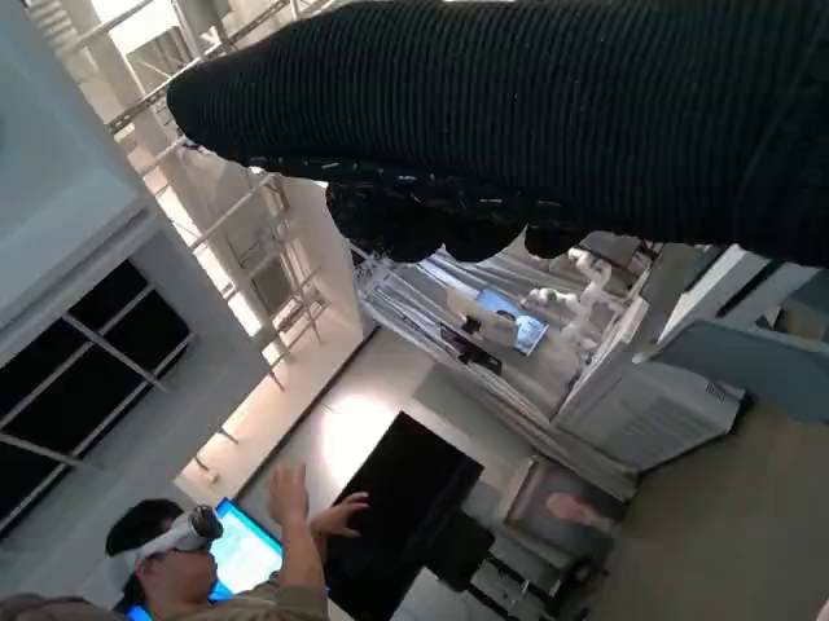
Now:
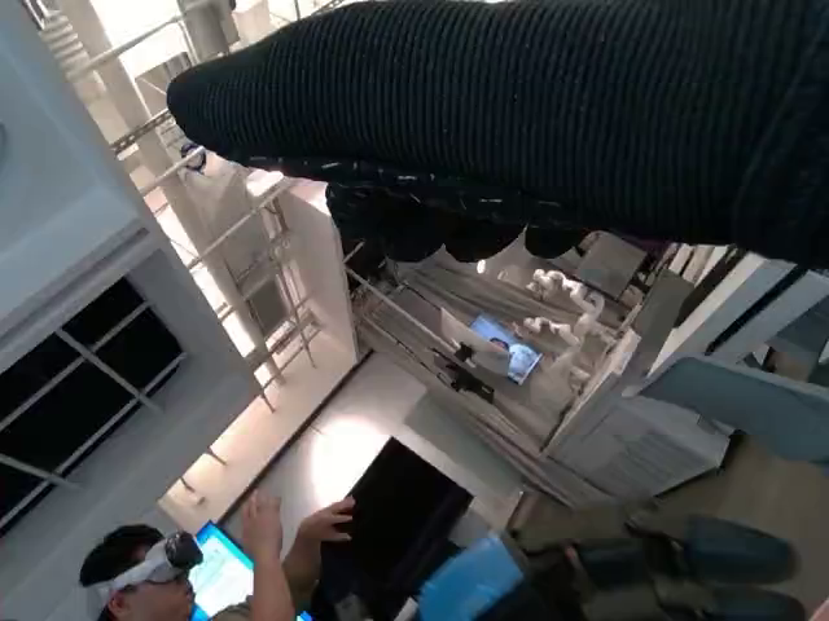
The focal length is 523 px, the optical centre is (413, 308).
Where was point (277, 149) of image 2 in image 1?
on the gripper
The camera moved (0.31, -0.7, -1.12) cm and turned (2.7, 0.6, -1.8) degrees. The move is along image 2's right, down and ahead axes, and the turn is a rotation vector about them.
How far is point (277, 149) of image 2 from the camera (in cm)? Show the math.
Match in image 1: it moves with the camera, so can't triangulate
Estimated depth: about 8.0 cm
